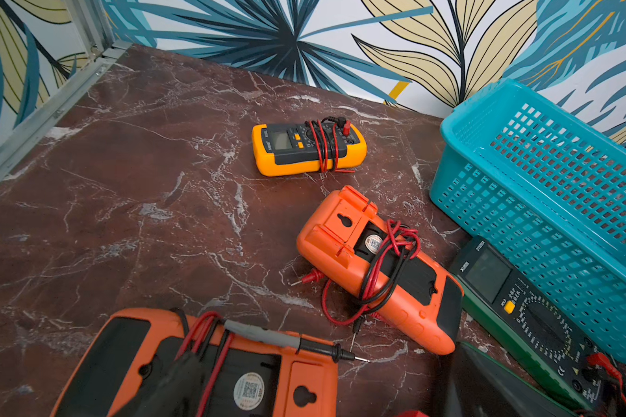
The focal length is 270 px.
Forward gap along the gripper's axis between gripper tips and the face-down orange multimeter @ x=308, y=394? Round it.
approx. 2 in
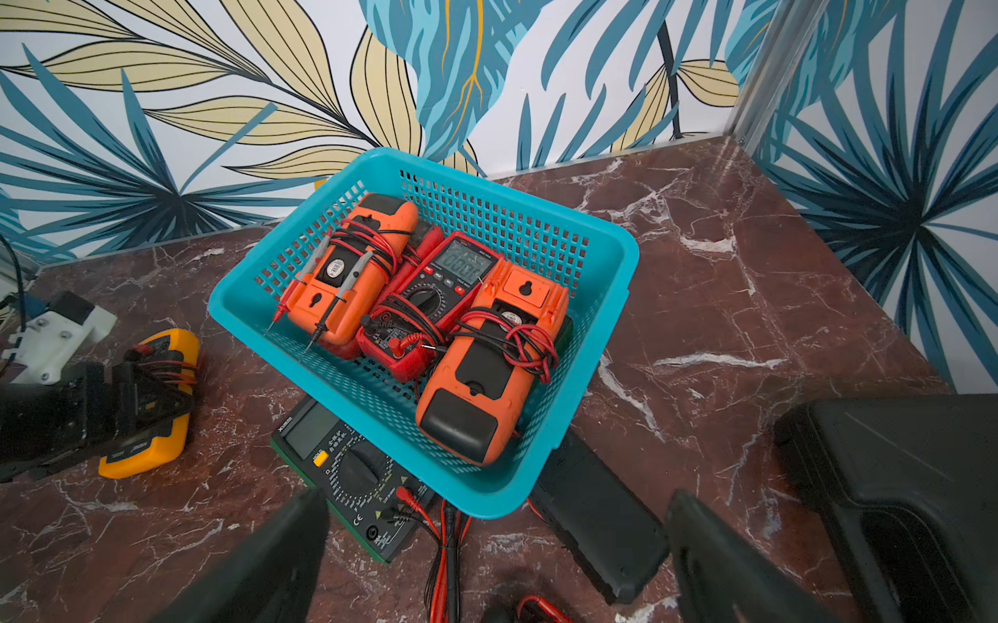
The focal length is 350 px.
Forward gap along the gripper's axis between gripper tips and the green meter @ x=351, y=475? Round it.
approx. 6 in
